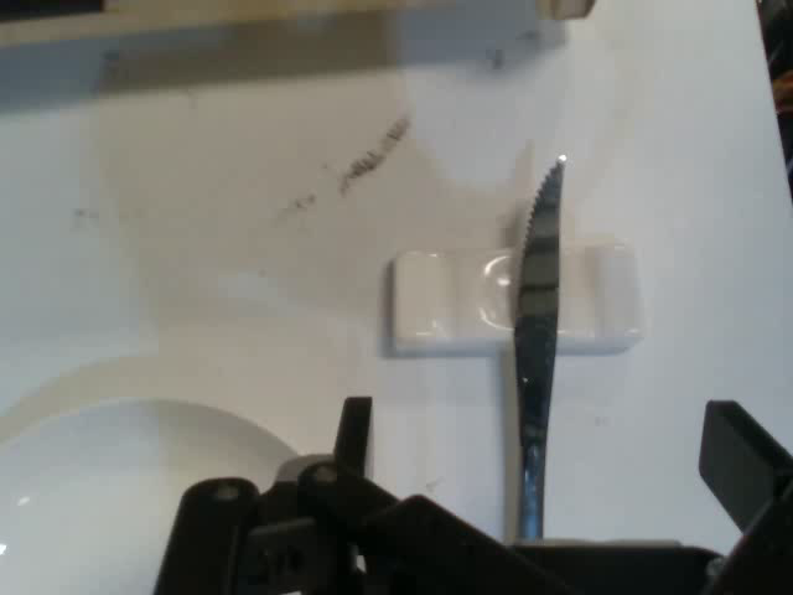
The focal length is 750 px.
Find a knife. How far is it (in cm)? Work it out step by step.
Position in the image: (538, 347)
Edges: (514, 347), (556, 348)
Apparent size = sqrt((556 - 514)^2 + (348 - 347)^2) = 42 px
Actual size: about 1.6 cm
Distance from the camera = focal length * actual size / apparent size = 750 * 1.6 / 42 = 28.6 cm
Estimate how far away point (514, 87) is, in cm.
32.6
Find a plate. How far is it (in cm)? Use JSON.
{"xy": [113, 484], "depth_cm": 28.9}
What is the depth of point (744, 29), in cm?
33.3
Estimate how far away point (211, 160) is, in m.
0.319
